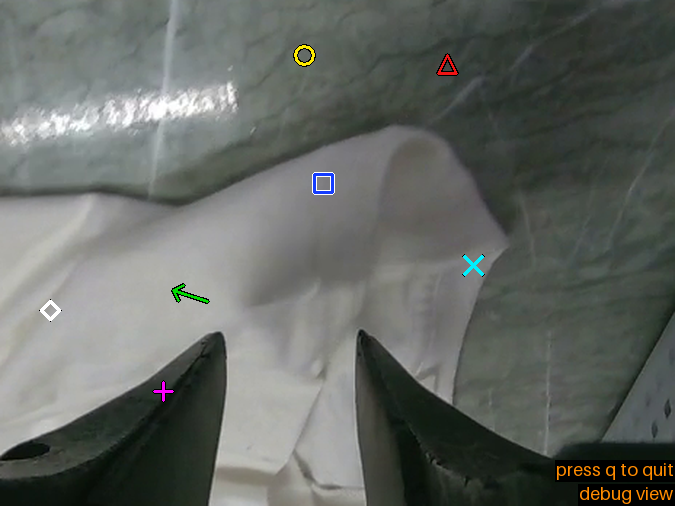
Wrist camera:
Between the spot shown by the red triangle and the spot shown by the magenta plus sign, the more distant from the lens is the spot shown by the red triangle.
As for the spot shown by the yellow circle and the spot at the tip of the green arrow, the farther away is the spot at the tip of the green arrow.
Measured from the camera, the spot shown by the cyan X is 194 millimeters away.
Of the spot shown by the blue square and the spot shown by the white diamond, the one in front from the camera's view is the spot shown by the blue square.
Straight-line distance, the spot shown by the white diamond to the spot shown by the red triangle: 159 millimeters.
